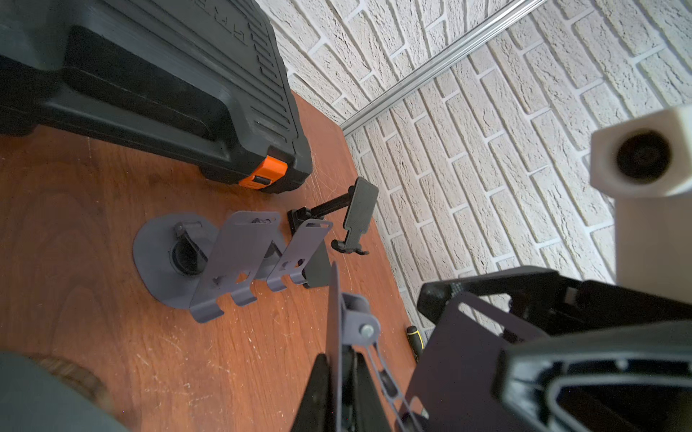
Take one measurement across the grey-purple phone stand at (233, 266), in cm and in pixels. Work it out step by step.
Real size ≈ 15.8 cm
Edge pixels: (137, 269), (305, 264)
Size in pixels = √((305 - 137)² + (269 - 264)²) = 168 px
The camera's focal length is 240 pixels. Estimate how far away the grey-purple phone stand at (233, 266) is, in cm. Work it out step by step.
Depth = focal length × real size / size in pixels = 240 × 15.8 / 168 = 22.6 cm
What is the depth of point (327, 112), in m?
0.720
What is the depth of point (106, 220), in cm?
18.2
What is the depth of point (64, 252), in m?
0.158
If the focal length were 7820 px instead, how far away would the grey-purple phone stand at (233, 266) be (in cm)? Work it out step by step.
Depth = focal length × real size / size in pixels = 7820 × 15.8 / 168 = 735.5 cm
